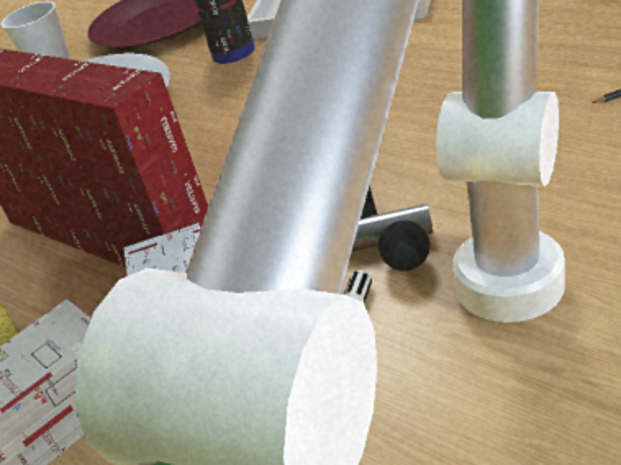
<question>Of pixel column 546, row 415 and the ball located at column 403, row 244, is the latter farther from the camera? Reply YES or NO.</question>
<answer>YES</answer>
<question>Given the box located at column 23, row 397 and pixel column 166, row 25, return the one closer to the camera. Reply in plain English.</question>
<answer>The box located at column 23, row 397 is the nearer one.</answer>
<question>Tell me how far into the scene pixel column 110, row 347 sits, measured from the camera. Reply in plain English.</question>
<answer>About 22.2 cm from the camera.</answer>
<question>Find the depth of pixel column 159, row 215. Reply in plain English.</question>
<answer>Estimated at 69.2 cm.</answer>
